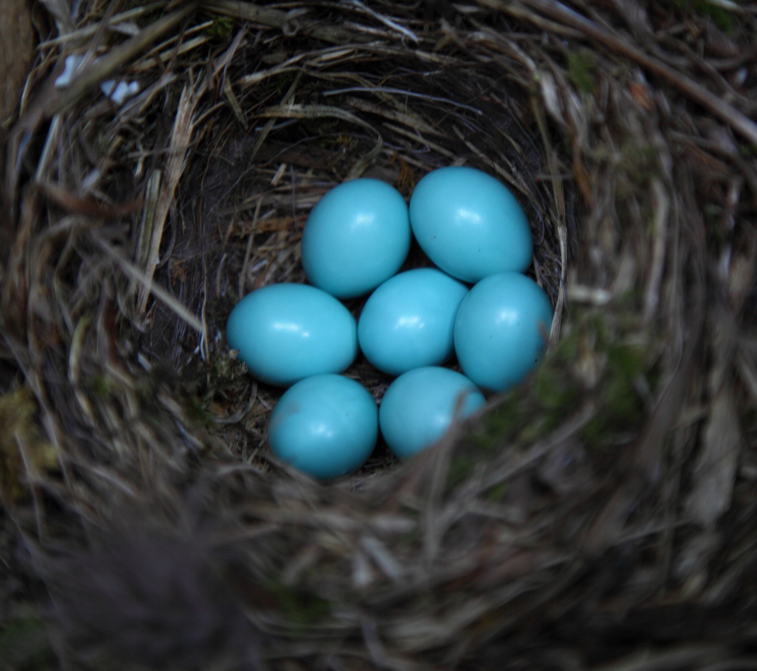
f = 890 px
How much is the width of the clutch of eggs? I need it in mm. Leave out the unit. 49
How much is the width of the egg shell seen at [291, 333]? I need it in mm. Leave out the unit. 15
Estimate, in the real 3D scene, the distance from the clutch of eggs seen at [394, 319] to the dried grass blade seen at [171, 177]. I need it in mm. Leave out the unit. 38
